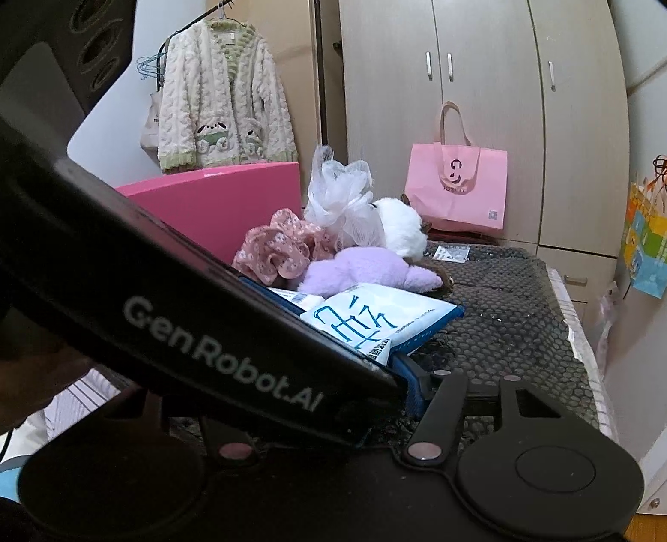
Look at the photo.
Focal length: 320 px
In camera coordinates, the spot at pixel column 83, row 387 has a depth of 6.1 in.
In camera coordinates, the cream knitted cardigan at column 223, row 102 has a depth of 38.4 in.
In camera coordinates, the spot at pixel column 575, row 293 has a depth of 36.0 in.
In camera coordinates, the spot at pixel column 264, row 175 has a depth of 14.8 in.
In camera coordinates, the spot at pixel column 423, row 186 has a depth of 36.7 in.
